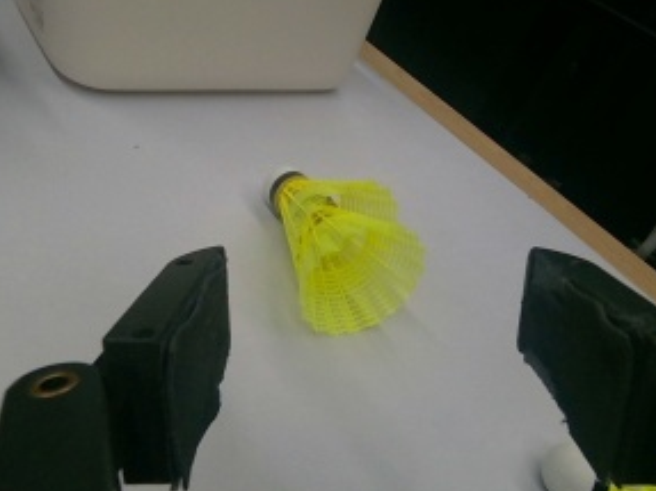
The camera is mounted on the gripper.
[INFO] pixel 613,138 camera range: 149 cm
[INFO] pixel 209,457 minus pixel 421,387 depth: -6 cm
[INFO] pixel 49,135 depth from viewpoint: 28 cm
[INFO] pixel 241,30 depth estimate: 34 cm
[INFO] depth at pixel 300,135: 38 cm
